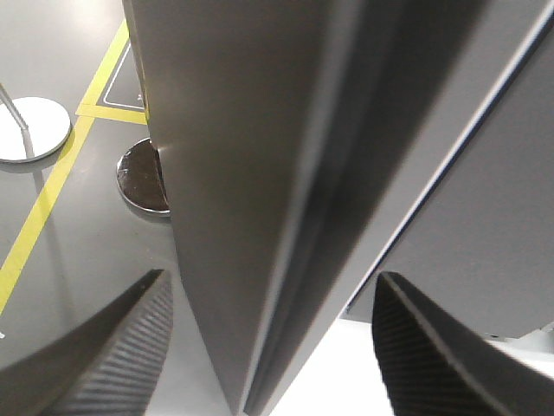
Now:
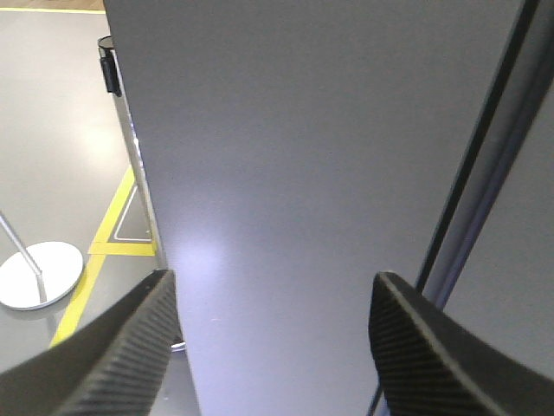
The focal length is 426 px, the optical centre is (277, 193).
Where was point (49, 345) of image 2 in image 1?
[36, 201]
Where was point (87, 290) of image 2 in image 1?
[75, 151]
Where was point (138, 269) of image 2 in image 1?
[129, 135]
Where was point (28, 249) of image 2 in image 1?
[14, 102]
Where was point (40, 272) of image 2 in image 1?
[26, 127]
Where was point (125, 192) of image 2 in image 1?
[116, 54]
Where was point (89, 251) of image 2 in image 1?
[77, 112]
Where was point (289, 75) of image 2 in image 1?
out of view
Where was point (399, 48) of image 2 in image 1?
out of view
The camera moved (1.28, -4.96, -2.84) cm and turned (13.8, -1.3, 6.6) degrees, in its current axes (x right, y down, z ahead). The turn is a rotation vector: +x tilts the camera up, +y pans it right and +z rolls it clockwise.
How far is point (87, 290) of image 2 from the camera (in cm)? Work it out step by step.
In image 1: (75, 151)
Lens distortion: small
Corrected for the turn = (75, 151) rotated by (-13.8, 1.3, -6.6) degrees = (87, 277)
Shift in y = 277 - 290 = -13 px
Pixels from centre = 277 - 193 = 84 px
Depth = (focal length · move down - pixels from centre · move ahead) / shift = (426 · (-4.96) - 84 · (-2.84)) / (-13) = (-2112.96 - (-238.56)) / (-13) = -1874.4 / (-13) = 144.2 cm
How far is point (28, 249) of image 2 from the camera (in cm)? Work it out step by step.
In image 1: (14, 102)
Lens distortion: small
Corrected for the turn = (14, 102) rotated by (-13.8, 1.3, -6.6) degrees = (28, 236)
Shift in y = 236 - 249 = -13 px
Pixels from centre = 236 - 193 = 43 px
Depth = (focal length · move down - pixels from centre · move ahead) / shift = (426 · (-4.96) - 43 · (-2.84)) / (-13) = (-2112.96 - (-122.12)) / (-13) = -1990.84 / (-13) = 153.1 cm
